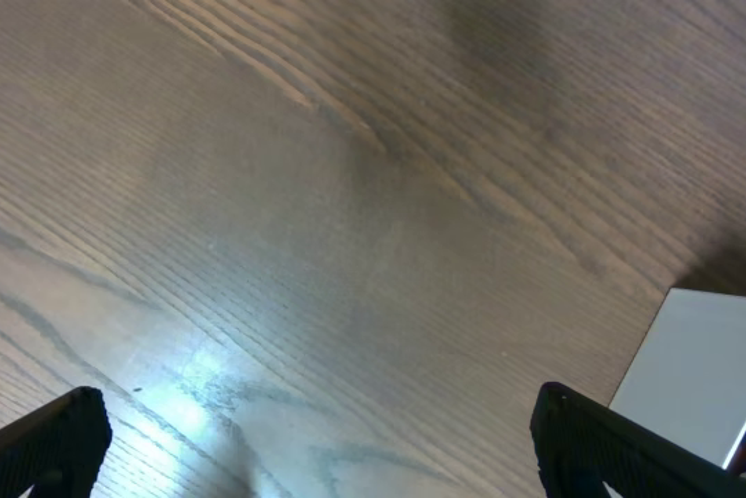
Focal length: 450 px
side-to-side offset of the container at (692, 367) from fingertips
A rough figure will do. 238 millimeters to the right
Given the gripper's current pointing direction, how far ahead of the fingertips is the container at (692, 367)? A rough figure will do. 144 millimeters
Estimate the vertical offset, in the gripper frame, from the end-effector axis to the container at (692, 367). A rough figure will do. 113 millimeters down
